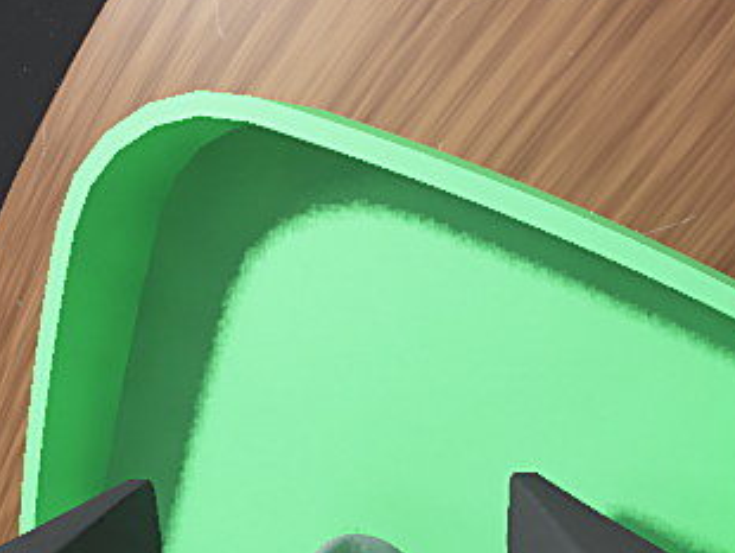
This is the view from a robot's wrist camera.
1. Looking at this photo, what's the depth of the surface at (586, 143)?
Approx. 156 mm
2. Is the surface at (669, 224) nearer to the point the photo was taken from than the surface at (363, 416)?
Yes
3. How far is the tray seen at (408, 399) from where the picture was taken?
Approx. 174 mm
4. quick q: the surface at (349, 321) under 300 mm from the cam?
Yes
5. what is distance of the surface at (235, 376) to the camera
Approx. 184 mm
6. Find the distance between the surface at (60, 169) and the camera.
Approx. 189 mm
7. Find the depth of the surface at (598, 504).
Approx. 167 mm
